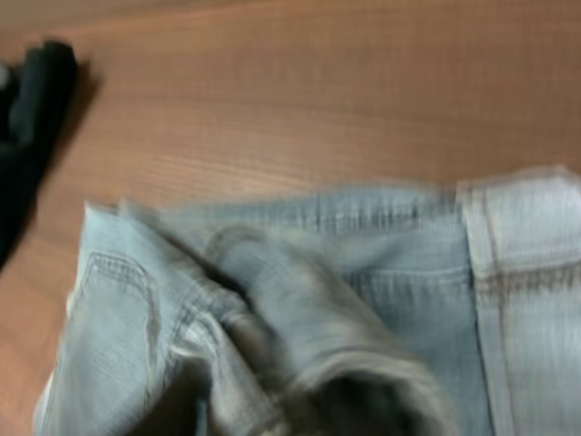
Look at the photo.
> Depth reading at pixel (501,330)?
Approx. 15.7 cm
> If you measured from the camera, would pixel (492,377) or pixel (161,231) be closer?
Pixel (492,377)
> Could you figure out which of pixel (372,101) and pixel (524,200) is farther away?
Pixel (372,101)
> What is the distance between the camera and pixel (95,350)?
Approx. 25.8 cm
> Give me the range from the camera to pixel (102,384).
Approx. 24.7 cm
